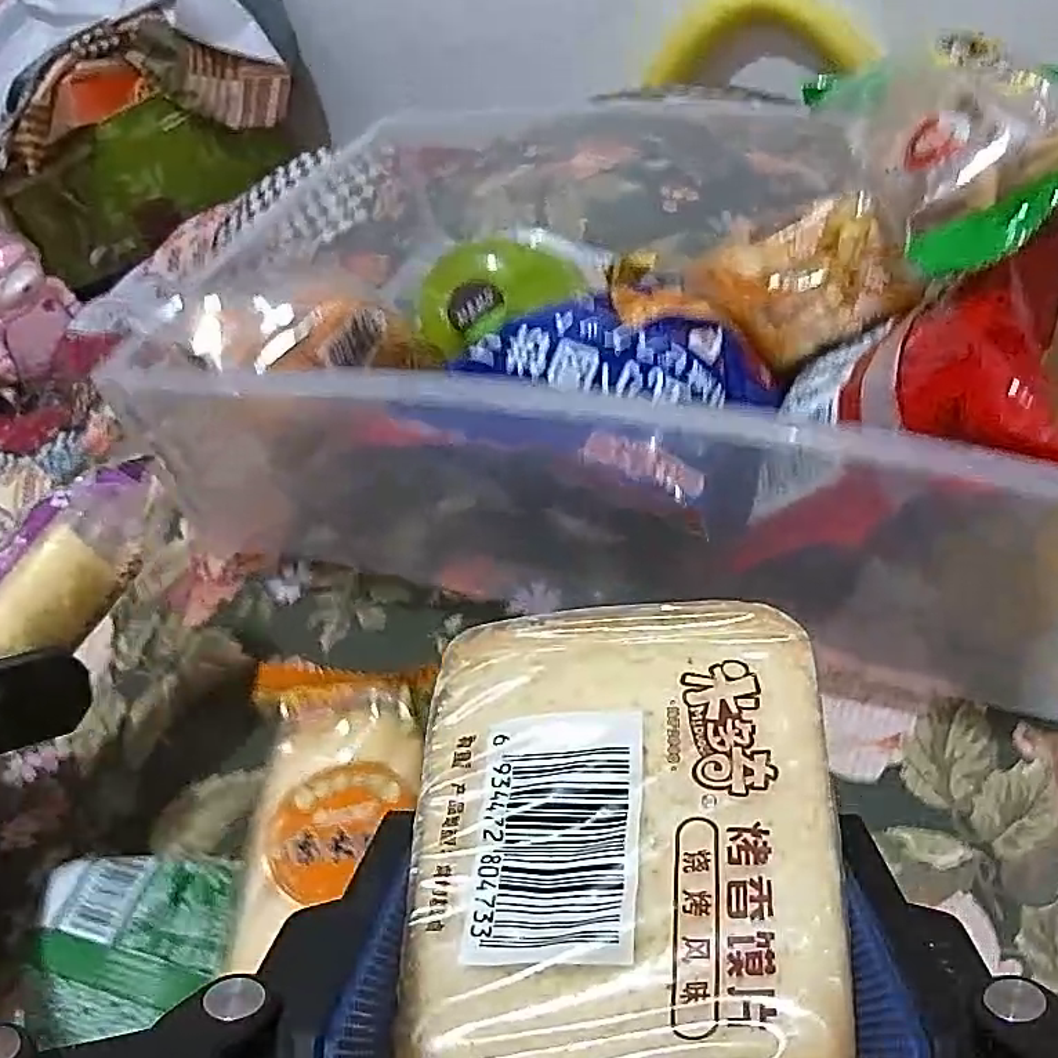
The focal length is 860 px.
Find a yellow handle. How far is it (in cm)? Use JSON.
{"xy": [782, 2], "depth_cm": 102.4}
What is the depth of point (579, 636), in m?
0.121
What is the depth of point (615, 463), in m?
0.153
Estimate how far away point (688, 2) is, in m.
1.076
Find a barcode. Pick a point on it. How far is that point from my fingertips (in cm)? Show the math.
Where the fingertips would meet: at (624, 865), depth ≈ 12.9 cm
Barcode: at (560, 794), depth ≈ 10.6 cm
Ahead = object depth - fingertip depth = 10.6 - 12.9 = -2.3 cm
Right of the fingertips ≈ -0.8 cm
Down from the fingertips ≈ -1.6 cm
Distance = √(ahead² + right² + down²) = √((-2.3)² + (-0.8)² + (-1.6)²) = 2.9 cm
